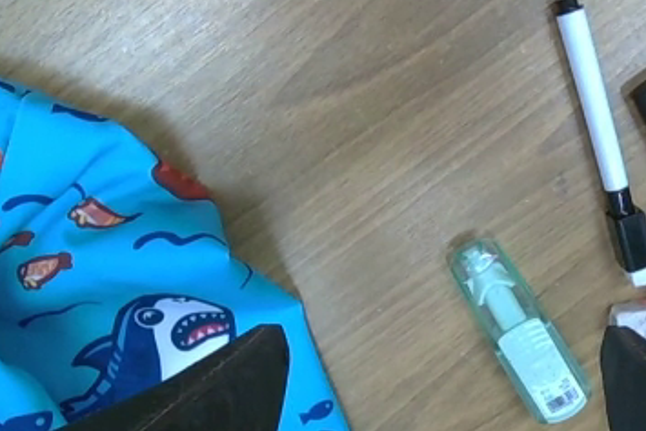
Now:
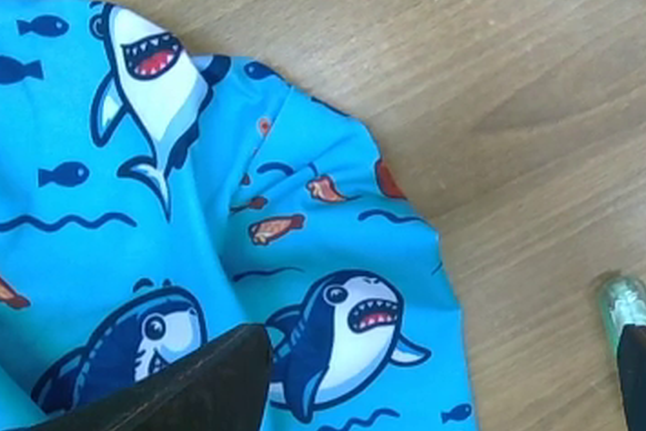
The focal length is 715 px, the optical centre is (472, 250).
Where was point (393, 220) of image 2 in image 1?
[176, 243]
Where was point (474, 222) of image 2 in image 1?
[296, 207]
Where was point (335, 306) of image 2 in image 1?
[153, 328]
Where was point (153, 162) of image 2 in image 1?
out of view
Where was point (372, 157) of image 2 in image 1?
[146, 164]
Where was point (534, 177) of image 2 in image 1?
[355, 146]
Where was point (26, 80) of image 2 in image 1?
out of view
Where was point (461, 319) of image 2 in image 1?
[303, 313]
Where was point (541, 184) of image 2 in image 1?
[365, 153]
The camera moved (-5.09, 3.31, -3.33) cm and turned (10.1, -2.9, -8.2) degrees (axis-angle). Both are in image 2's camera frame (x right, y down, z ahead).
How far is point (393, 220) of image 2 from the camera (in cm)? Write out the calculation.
Same point in image 1: (176, 243)
Lens distortion: small
With the camera's turn undone = (176, 243) rotated by (-10.1, 2.9, 8.2) degrees = (210, 329)
Parallax in x = 210 - 393 = -183 px
Pixels from centre = 210 - 472 = -262 px
Depth = (focal length × move right - pixels from centre × move ahead) / parallax = (715 × (-5.09) - (-262) × (-3.33)) / (-183) = (-3639.35 - 872.46) / (-183) = -4511.81 / (-183) = 24.7 cm
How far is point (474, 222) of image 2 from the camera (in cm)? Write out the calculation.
Same point in image 1: (296, 207)
Lens distortion: small
With the camera's turn undone = (296, 207) rotated by (-10.1, 2.9, 8.2) degrees = (332, 311)
Parallax in x = 332 - 474 = -142 px
Pixels from centre = 332 - 472 = -140 px
Depth = (focal length × move right - pixels from centre × move ahead) / parallax = (715 × (-5.09) - (-140) × (-3.33)) / (-142) = (-3639.35 - 466.2) / (-142) = -4105.55 / (-142) = 28.9 cm
